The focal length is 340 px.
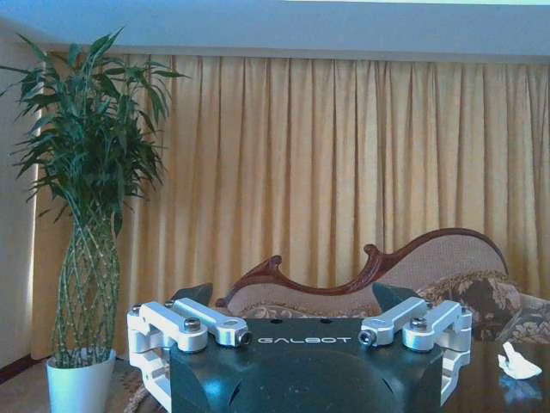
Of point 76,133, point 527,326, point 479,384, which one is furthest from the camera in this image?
point 76,133

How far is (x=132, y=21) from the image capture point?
2018 mm

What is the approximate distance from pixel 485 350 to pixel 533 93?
2.709m

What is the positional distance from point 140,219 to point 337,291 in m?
1.522

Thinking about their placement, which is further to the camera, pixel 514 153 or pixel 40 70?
pixel 514 153

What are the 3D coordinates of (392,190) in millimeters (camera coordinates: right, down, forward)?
(868, -149, 2533)

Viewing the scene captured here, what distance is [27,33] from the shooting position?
2.205m

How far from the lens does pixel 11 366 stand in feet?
7.461

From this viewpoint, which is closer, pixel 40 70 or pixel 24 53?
pixel 40 70

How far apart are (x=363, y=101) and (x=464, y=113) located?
31.29 inches

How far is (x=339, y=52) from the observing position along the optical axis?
243.8 cm

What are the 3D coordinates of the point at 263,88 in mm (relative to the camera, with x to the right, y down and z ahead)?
(-100, -927, 2561)

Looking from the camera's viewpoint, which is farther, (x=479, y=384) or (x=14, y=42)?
(x=14, y=42)

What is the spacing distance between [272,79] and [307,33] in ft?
1.650

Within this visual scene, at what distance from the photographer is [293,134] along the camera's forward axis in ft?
8.355

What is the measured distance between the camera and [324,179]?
2.528 meters

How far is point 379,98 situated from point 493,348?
7.132ft

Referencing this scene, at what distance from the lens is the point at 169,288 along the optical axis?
8.064 feet

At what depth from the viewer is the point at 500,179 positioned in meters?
2.550

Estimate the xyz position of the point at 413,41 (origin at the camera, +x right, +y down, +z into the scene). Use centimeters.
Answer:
(89.7, -110.2, 219.3)

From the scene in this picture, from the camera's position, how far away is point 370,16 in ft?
6.265

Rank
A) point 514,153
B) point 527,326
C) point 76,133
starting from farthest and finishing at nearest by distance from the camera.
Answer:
point 514,153 > point 76,133 > point 527,326

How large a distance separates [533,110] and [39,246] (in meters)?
3.865
